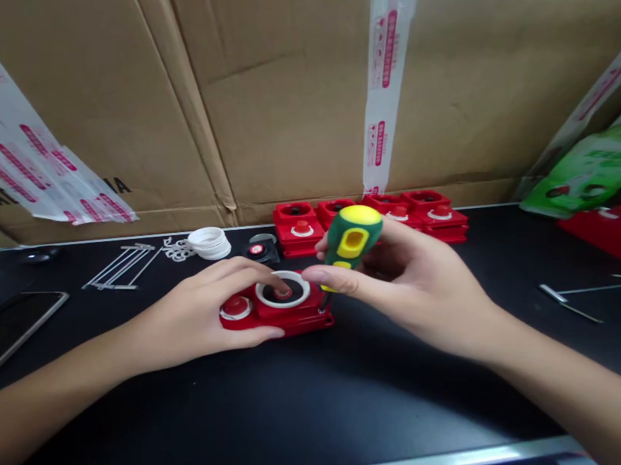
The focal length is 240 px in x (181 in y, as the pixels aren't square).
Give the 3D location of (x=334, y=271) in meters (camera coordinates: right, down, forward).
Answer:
(0.014, 0.032, 0.146)

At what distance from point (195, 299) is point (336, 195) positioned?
0.33 meters

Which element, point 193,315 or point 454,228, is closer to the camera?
point 193,315

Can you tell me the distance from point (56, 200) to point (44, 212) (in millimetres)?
38

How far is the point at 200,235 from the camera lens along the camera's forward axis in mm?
339

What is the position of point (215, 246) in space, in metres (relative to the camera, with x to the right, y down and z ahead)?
(-0.143, 0.028, 0.344)

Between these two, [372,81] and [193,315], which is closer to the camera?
[193,315]

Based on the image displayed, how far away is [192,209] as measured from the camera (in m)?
0.40

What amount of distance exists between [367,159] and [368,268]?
283 millimetres

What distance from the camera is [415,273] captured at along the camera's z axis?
5.78 inches

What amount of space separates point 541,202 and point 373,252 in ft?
1.51

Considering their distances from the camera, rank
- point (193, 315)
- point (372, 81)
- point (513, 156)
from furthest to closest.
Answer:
point (513, 156)
point (372, 81)
point (193, 315)

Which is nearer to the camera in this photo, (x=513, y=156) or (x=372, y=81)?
(x=372, y=81)

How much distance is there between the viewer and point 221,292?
18.8cm

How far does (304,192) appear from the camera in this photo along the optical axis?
419mm

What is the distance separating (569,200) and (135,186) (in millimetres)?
703

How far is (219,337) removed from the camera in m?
0.18

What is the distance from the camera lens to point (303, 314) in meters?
0.22

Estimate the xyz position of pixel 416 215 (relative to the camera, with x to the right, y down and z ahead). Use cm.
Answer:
(16.7, -3.4, 39.6)

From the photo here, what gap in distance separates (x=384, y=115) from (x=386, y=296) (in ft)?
1.13

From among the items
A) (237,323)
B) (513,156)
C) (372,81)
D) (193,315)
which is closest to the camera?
(193,315)

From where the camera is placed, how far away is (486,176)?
0.47m

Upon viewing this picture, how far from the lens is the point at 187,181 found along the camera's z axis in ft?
1.18
